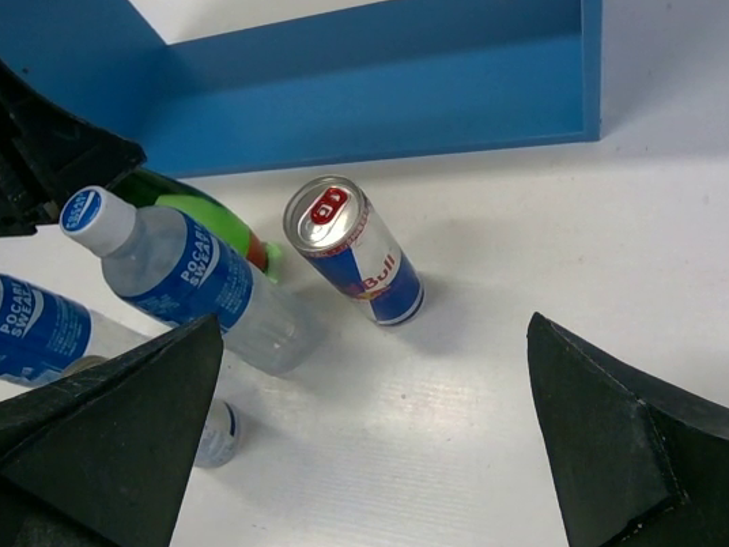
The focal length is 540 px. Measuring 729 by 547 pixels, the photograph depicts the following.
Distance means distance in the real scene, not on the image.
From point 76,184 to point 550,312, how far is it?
0.32m

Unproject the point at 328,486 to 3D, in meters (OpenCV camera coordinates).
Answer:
(-0.025, 0.150, 0.381)

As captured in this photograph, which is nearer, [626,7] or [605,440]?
[605,440]

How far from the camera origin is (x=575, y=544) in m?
0.11

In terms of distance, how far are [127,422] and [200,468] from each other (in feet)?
1.17

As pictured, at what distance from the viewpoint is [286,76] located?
1.858 ft

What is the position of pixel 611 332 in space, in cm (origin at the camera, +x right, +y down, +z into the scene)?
(16.7, 4.0, 35.2)

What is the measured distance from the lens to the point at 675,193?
37.4 centimetres

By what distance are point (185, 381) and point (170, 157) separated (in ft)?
1.65

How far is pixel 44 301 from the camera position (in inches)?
14.38

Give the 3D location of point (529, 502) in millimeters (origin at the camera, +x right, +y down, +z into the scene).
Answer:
(103, 143, 329)

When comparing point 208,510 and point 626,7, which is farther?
point 626,7

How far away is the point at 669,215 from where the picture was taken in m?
0.37

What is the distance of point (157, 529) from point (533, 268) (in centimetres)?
32.8

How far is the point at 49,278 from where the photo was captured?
0.58m

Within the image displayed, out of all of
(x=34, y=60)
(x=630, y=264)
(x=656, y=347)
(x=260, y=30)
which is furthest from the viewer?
(x=260, y=30)

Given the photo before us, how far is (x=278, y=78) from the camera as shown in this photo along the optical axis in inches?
22.46

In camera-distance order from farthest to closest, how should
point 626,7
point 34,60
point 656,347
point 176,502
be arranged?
point 34,60
point 626,7
point 656,347
point 176,502

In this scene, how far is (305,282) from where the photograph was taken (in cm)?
46.0

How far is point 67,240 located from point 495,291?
47.4 centimetres

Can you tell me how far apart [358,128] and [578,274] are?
0.798 ft

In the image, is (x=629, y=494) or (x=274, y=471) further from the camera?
(x=274, y=471)

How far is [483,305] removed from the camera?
39.3cm
